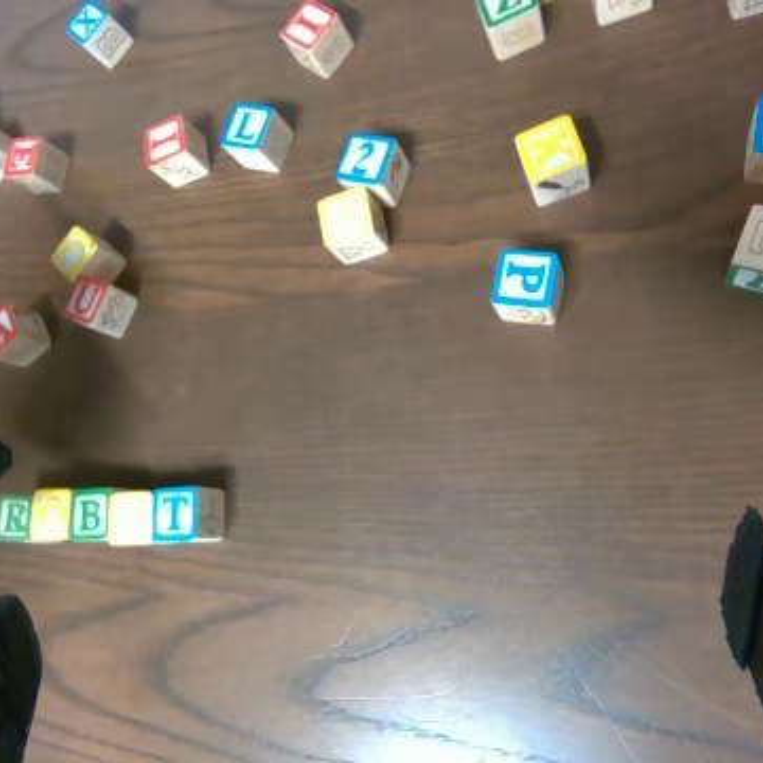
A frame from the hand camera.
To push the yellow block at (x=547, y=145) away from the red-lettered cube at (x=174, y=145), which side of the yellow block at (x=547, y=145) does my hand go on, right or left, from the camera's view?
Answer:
left
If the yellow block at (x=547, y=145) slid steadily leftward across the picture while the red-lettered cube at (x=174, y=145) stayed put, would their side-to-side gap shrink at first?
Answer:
yes
